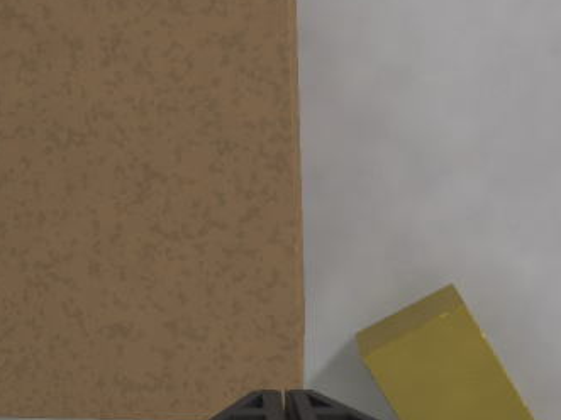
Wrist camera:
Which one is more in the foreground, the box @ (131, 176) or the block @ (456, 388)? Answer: box
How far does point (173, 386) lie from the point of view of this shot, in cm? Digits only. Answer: 21.8
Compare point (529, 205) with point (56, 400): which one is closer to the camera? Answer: point (56, 400)
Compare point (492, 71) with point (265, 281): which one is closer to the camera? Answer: point (265, 281)
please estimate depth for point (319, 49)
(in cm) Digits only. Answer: 28.5
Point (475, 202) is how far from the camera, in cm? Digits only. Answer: 29.8
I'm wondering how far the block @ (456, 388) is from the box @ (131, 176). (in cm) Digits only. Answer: 17.4
